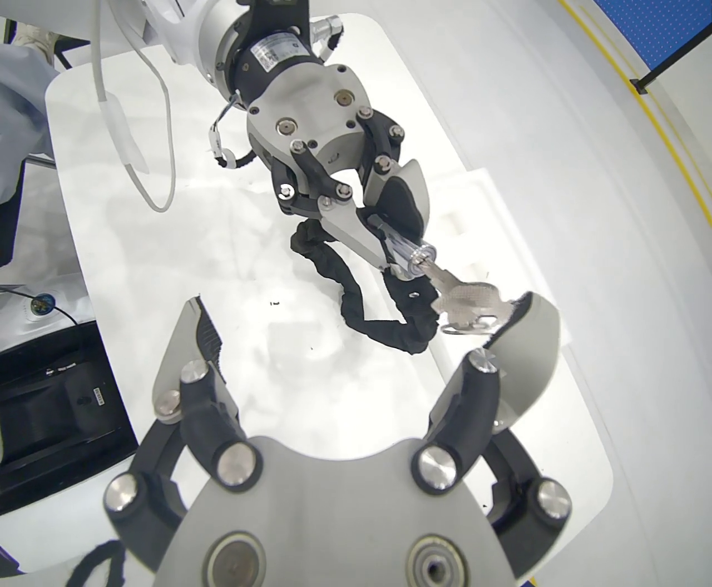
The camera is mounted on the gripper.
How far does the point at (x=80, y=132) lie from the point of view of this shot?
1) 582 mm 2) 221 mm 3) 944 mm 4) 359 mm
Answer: 4) 359 mm
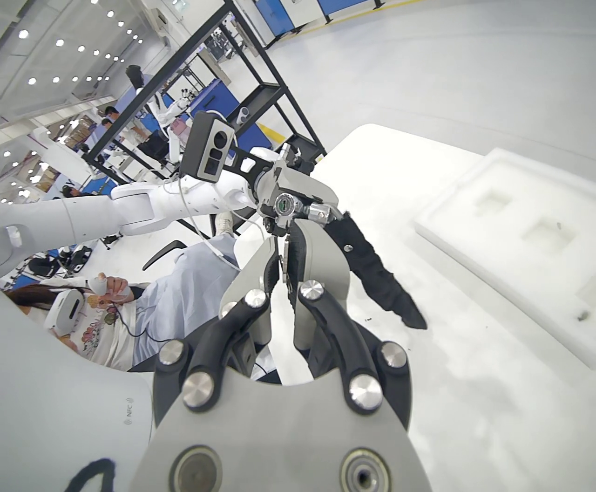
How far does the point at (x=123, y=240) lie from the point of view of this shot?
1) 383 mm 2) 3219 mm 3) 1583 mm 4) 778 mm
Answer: 2) 3219 mm
